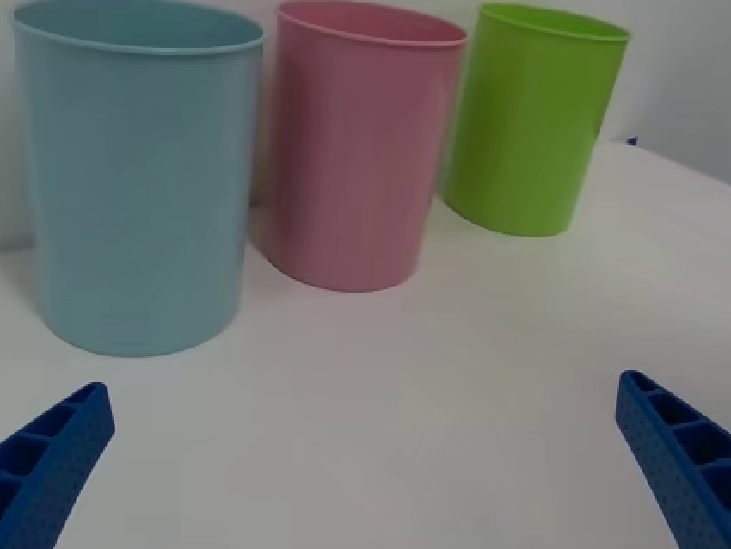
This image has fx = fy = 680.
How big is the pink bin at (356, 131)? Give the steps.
Real size ≈ 26.6 cm
Edge pixels: (343, 290), (375, 6)
Apparent size = √((375 − 343)² + (290 − 6)²) = 286 px
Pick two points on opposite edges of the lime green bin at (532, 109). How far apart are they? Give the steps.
Real size ≈ 26.3 cm
Edge pixels: (503, 230), (558, 11)
Apparent size = √((558 − 503)² + (230 − 11)²) = 226 px
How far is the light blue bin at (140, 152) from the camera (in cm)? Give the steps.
Real size ≈ 14.4 cm
Edge pixels: (30, 176), (250, 176)
Apparent size = 250 − 30 = 220 px
Depth = focal length × real size ÷ apparent size = 680 × 14.4 ÷ 220 = 44.5 cm
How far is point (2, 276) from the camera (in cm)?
54.3
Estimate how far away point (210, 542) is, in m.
0.36
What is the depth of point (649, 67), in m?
1.04
